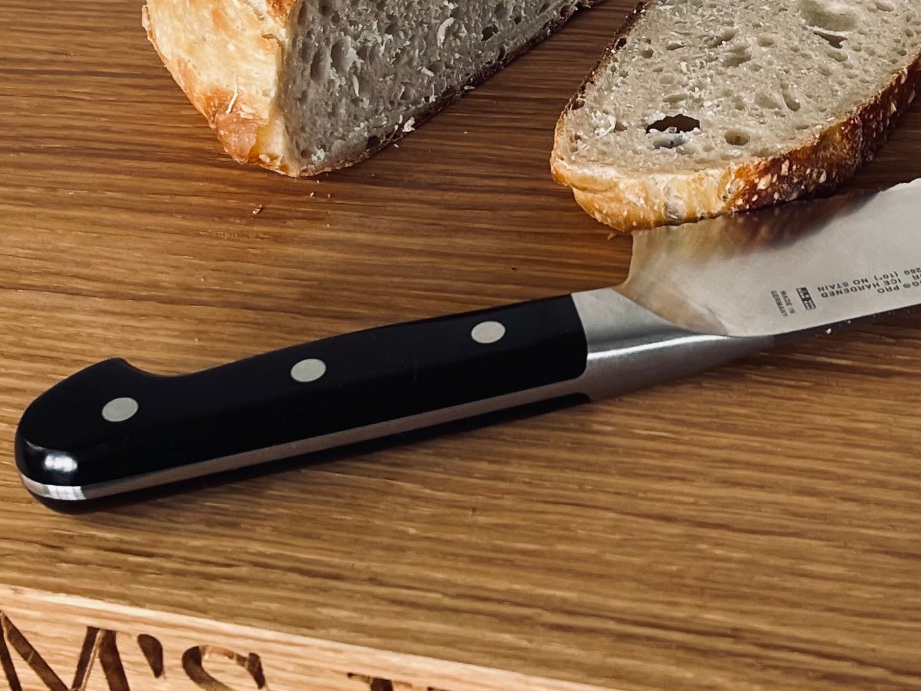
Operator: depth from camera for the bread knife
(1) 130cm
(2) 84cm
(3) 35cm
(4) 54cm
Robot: 4
